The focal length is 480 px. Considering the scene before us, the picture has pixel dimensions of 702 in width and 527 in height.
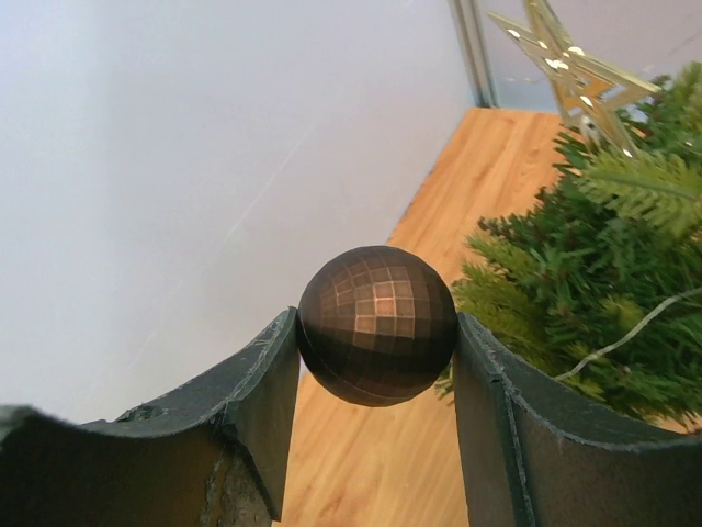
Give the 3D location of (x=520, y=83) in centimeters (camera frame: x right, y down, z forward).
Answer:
(28.8, -30.5, 78.7)

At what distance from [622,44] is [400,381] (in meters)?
0.711

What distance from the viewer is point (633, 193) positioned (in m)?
0.128

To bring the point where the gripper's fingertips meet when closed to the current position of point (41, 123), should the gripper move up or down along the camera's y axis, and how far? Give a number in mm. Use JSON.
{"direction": "up", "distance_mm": 123}

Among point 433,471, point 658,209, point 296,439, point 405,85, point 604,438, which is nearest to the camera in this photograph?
point 604,438

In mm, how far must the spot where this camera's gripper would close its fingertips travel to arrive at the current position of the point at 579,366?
95

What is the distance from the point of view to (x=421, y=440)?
54.1cm

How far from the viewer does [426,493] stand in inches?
19.96

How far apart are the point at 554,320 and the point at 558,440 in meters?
0.144

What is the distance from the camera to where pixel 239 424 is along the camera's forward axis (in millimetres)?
76

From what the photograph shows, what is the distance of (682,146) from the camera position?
147 millimetres

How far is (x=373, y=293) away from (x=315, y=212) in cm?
48.2

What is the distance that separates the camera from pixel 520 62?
0.753 metres

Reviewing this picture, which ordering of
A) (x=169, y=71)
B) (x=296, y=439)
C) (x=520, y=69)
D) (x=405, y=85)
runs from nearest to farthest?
(x=169, y=71) → (x=296, y=439) → (x=405, y=85) → (x=520, y=69)

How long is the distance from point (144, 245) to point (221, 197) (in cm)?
9.1

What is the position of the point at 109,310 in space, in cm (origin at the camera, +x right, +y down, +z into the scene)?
(-21.6, 4.2, 43.7)

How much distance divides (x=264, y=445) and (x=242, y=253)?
457 millimetres

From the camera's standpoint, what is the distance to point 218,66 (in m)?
0.460

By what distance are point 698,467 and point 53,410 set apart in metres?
0.490

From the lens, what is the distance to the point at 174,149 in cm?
44.8

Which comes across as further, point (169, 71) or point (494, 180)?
point (494, 180)

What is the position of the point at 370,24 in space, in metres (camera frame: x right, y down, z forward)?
(0.025, -0.300, 0.596)

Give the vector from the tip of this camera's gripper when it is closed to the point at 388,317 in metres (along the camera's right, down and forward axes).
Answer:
(0.001, -0.004, -0.023)

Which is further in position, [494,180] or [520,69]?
[520,69]

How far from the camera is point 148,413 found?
76 millimetres

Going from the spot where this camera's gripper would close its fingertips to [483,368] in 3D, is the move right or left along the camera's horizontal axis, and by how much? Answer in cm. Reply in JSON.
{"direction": "right", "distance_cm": 2.0}
